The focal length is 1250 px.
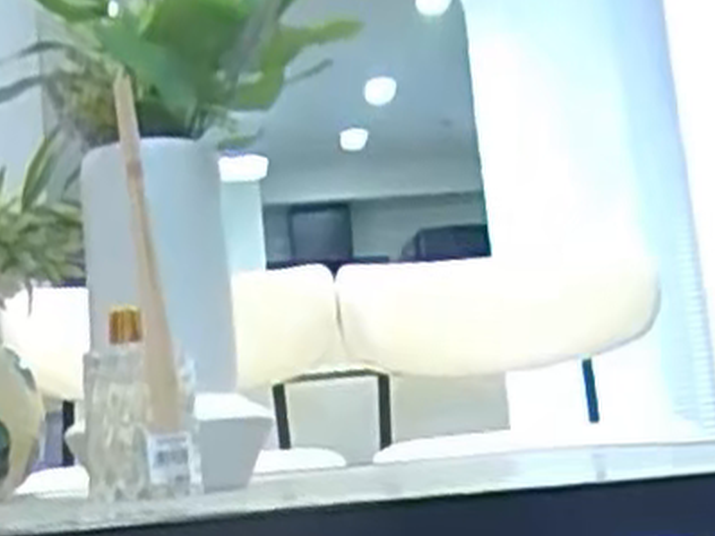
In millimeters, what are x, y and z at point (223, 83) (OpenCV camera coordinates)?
(-88, -121, 814)

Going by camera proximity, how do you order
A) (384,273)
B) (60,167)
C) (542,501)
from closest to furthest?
(542,501) → (60,167) → (384,273)

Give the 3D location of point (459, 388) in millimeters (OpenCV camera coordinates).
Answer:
(184, 216, 2270)

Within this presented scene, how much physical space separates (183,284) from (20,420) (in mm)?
222

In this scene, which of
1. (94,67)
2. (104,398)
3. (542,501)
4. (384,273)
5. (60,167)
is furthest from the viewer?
(384,273)

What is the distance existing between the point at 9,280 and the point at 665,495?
61.6 cm

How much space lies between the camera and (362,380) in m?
2.34

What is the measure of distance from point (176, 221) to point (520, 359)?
1.49 meters

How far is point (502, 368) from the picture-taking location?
229.5 cm

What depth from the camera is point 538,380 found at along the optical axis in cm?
231.5

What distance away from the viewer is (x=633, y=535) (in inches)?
18.81

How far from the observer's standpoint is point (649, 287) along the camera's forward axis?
2.28 meters

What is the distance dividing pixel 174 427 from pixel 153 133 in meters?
0.21

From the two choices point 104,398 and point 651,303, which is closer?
point 104,398

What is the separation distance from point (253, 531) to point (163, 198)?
41.8 cm

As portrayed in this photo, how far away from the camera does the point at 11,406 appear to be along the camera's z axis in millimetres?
953

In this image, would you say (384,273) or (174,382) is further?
(384,273)

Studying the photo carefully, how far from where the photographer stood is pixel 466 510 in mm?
440

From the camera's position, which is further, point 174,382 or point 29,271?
point 29,271

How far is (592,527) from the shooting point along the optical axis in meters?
0.47

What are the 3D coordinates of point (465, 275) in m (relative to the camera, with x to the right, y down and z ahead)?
(0.199, 0.013, 2.336)

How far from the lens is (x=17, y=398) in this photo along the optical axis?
3.154 feet

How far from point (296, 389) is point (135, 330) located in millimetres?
1649
